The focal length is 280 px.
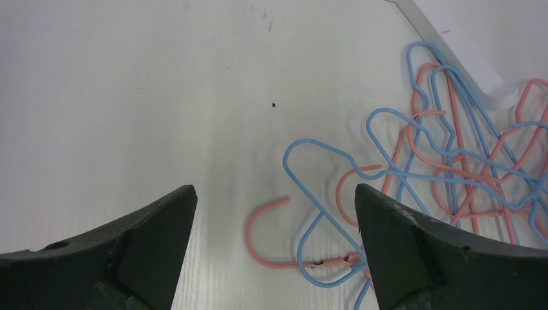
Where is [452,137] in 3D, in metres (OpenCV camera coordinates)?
(0.176, -0.018, 0.280)

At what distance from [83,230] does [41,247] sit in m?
0.032

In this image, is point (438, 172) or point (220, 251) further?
point (438, 172)

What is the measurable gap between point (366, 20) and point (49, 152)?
0.334 m

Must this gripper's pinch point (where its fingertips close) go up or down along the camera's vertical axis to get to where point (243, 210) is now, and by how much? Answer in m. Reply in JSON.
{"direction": "down", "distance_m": 0.029}

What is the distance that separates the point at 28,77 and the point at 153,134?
0.405 feet

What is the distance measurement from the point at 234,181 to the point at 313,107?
4.11 inches

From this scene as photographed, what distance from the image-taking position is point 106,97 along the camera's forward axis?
0.253 m

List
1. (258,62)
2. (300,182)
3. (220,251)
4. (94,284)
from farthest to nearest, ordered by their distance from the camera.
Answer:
1. (258,62)
2. (300,182)
3. (220,251)
4. (94,284)

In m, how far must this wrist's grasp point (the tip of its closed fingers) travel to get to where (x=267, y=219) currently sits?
0.104

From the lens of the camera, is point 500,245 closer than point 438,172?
Yes

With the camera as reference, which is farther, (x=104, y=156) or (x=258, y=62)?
(x=258, y=62)

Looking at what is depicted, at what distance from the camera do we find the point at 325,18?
11.72 inches

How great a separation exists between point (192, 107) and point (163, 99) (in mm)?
28

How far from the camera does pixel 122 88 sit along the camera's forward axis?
0.257m

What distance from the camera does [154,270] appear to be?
9.8cm

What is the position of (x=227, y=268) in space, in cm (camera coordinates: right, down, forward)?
(-4.3, 9.5, 23.4)

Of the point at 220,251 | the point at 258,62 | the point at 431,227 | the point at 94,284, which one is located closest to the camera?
the point at 94,284

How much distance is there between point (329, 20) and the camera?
298 millimetres

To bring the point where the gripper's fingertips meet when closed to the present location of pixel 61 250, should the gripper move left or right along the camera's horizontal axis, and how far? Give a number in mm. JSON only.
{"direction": "left", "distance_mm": 50}

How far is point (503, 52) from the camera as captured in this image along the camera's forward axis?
31.5 cm

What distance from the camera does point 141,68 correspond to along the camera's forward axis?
26.3 cm

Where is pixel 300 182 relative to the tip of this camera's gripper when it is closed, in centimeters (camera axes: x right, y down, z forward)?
(2.2, 0.6, 10.7)

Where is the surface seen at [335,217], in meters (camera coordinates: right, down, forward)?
(0.052, 0.056, 0.254)

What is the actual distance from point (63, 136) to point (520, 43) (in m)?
0.488

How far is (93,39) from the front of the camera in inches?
10.38

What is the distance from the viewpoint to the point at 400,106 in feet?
0.936
